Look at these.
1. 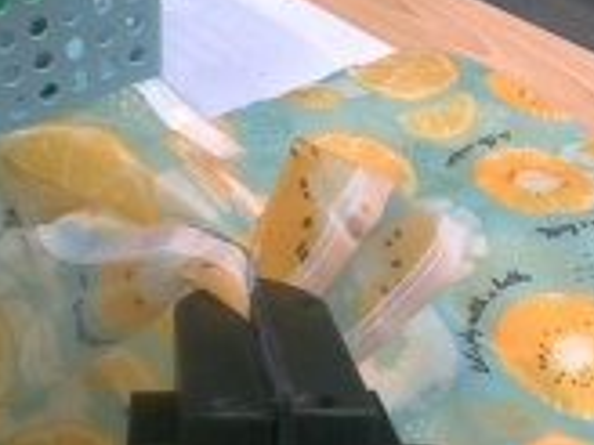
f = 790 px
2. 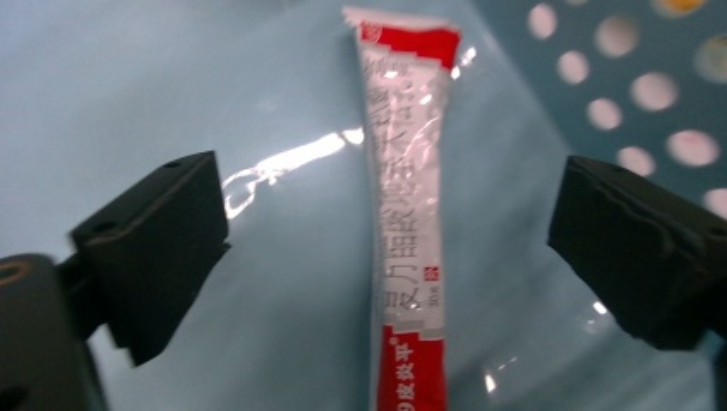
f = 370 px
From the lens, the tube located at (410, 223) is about 0.094 m away.
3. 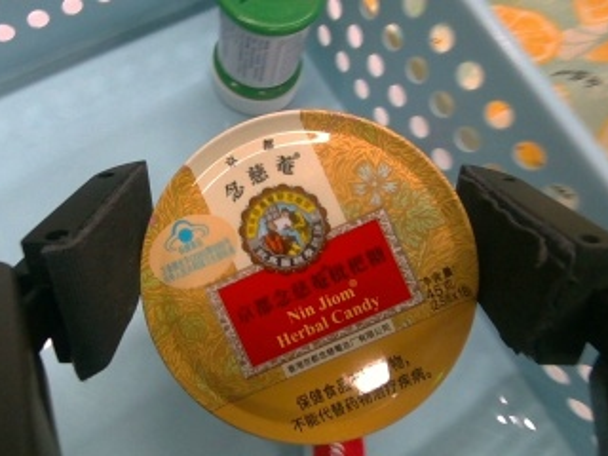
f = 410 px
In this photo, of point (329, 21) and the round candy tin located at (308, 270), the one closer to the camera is the round candy tin located at (308, 270).
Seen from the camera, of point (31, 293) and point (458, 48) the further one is point (458, 48).
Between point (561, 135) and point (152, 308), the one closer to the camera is point (152, 308).
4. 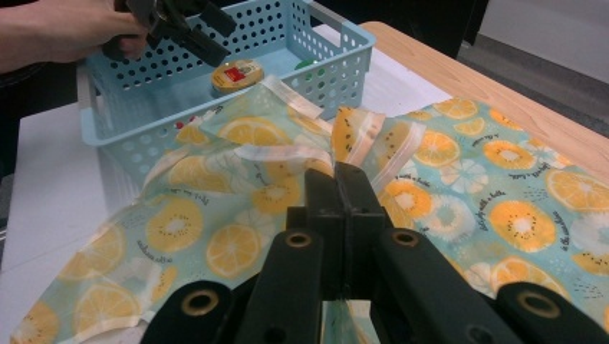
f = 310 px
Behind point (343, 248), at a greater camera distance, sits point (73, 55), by 0.253 m.
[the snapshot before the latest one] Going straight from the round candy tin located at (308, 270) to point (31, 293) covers 0.046 m.
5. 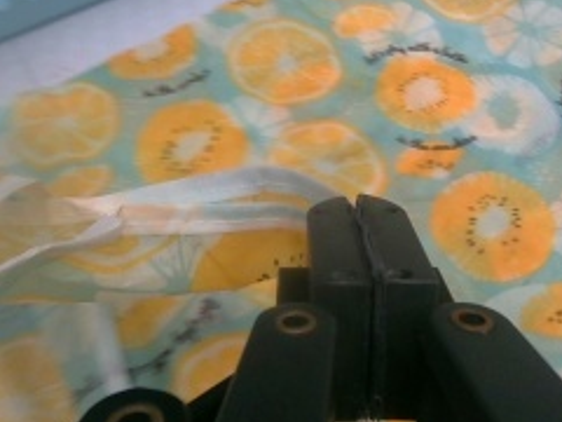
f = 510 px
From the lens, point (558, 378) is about 0.059 m away.
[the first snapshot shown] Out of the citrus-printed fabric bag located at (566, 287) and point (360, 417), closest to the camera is point (360, 417).
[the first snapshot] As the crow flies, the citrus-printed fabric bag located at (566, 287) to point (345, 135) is 0.106 m.
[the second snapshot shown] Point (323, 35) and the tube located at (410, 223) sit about 0.069 m from each other.
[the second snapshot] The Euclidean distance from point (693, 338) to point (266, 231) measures 0.103 m.
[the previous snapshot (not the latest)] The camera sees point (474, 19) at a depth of 1.646 m.
